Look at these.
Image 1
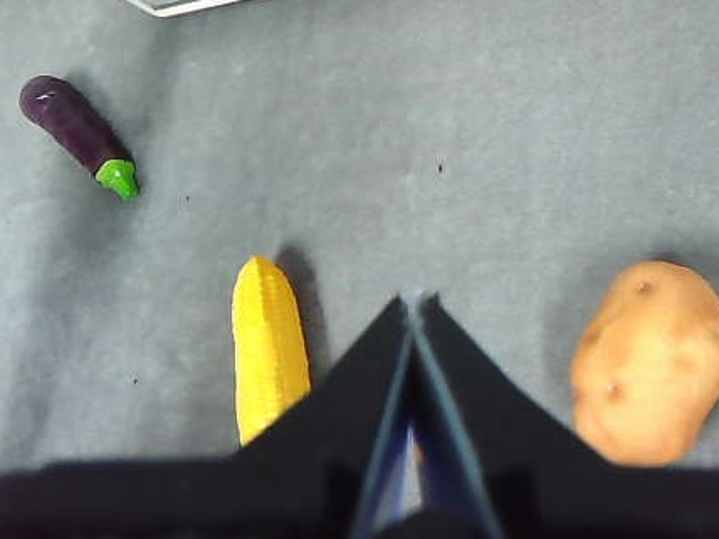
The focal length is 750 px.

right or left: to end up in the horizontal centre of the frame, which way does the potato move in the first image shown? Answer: Left.
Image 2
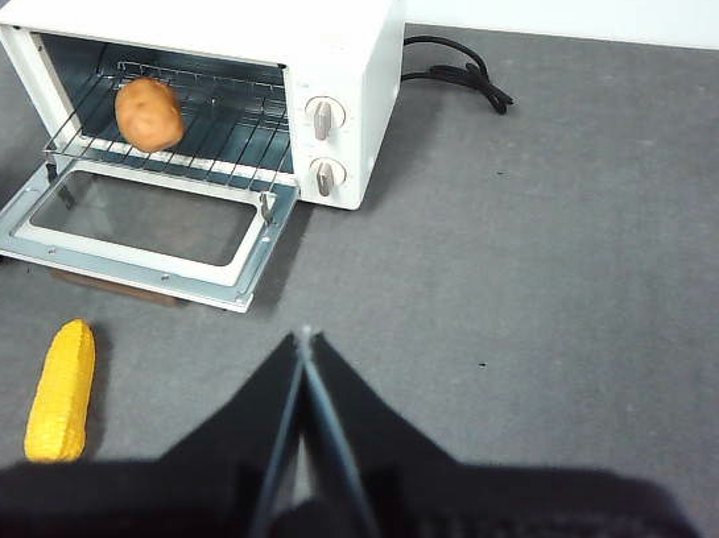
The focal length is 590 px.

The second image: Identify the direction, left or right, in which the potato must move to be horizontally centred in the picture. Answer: Right.
